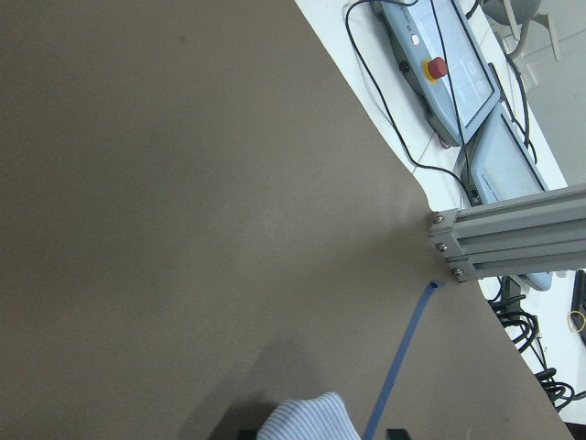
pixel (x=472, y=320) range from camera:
0.427 m
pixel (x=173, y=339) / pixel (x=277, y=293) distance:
0.075 m
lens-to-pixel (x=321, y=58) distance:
0.347 m
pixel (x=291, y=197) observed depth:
0.297 m
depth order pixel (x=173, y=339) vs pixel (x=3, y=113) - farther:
pixel (x=173, y=339)
